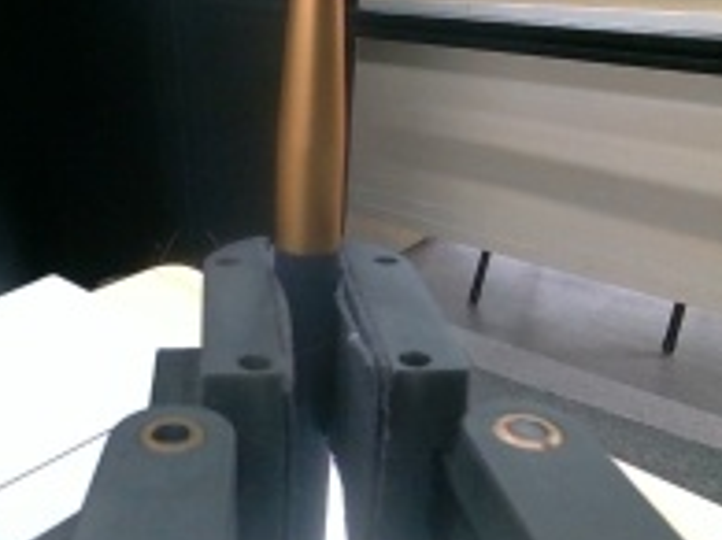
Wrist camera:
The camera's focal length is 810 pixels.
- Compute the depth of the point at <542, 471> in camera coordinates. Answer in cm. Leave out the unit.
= 7
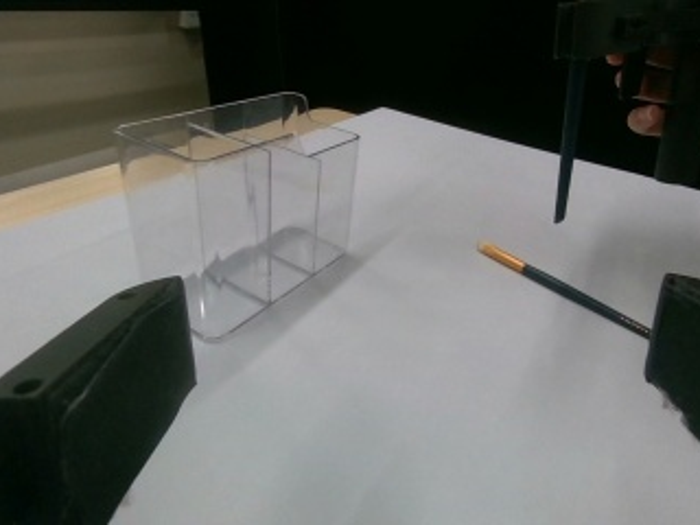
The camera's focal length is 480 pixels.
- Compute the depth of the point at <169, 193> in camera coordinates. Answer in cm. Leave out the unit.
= 22
